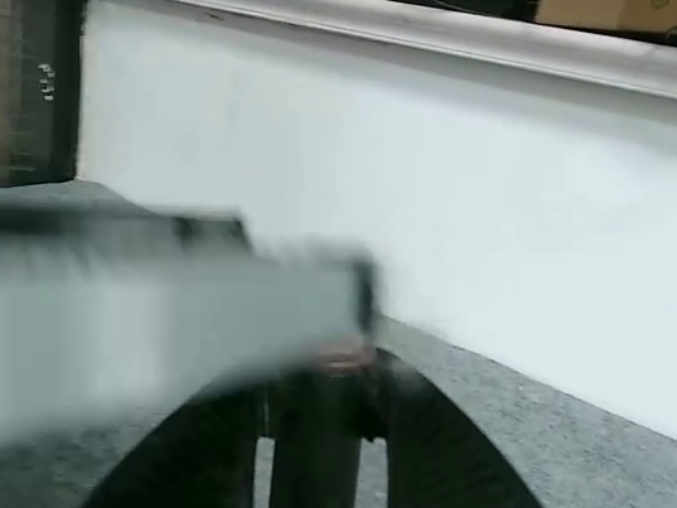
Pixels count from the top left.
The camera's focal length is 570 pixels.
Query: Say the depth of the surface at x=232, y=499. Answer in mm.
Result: 85 millimetres or so.
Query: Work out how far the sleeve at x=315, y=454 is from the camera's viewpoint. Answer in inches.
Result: Approximately 4.6 inches.
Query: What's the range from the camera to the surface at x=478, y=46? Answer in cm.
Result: 42.2 centimetres or so.
